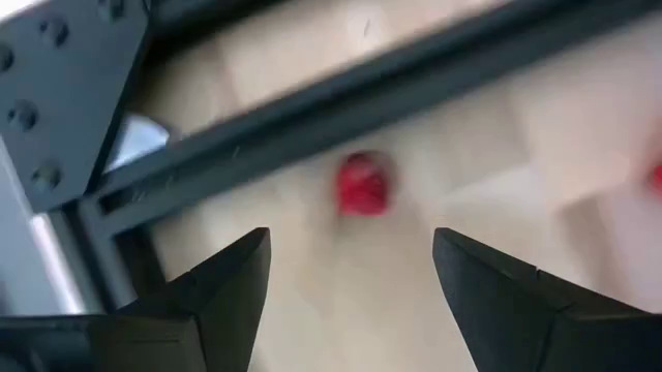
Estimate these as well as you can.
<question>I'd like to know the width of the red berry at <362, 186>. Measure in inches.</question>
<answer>0.7 in</answer>
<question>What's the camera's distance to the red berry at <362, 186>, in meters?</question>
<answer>0.115 m</answer>
